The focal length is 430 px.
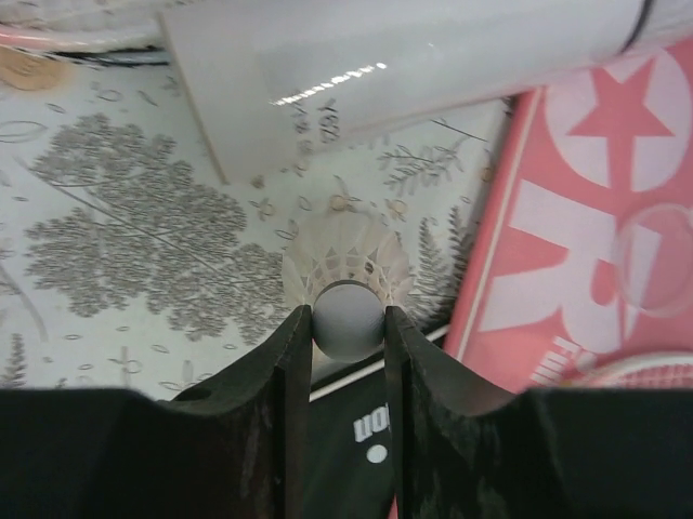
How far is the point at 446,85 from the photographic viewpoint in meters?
0.169

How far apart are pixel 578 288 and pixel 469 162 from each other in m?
0.095

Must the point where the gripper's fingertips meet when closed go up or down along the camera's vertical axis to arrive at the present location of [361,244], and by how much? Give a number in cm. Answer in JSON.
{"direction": "up", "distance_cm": 2.9}

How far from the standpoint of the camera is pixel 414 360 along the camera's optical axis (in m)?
0.094

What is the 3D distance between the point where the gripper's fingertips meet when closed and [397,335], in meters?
0.038

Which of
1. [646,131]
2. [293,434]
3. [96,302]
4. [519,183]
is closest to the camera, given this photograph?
[293,434]

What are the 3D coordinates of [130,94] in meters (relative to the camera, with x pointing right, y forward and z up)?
(-0.098, 0.186, 0.075)

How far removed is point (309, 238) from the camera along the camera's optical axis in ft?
0.706

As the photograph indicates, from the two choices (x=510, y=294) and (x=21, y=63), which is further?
(x=510, y=294)

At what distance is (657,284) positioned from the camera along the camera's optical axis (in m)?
0.254

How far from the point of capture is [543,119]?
0.757ft

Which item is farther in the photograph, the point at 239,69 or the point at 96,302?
the point at 96,302

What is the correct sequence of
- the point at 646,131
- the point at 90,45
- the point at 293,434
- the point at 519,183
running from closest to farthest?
the point at 293,434 → the point at 90,45 → the point at 519,183 → the point at 646,131

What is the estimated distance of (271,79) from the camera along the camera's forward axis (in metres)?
0.140

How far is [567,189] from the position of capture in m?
0.238

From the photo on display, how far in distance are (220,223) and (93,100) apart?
7.5cm

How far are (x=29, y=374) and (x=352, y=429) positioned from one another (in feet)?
0.509

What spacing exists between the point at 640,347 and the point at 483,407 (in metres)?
0.245

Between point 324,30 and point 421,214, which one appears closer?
point 324,30

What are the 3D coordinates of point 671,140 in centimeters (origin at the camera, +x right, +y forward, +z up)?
(19.5, 25.4, 7.5)

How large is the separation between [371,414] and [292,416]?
0.464 ft

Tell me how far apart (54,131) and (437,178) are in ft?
0.601

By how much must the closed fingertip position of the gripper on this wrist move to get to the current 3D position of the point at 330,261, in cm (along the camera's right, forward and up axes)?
(-0.8, 6.6, 2.1)

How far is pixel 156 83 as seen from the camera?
0.189 m

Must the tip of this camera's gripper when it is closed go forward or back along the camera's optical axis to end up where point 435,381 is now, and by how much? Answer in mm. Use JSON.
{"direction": "back", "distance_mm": 67}

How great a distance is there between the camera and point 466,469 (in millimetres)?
51

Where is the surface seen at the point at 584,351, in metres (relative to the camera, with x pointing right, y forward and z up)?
(0.135, 0.243, -0.051)
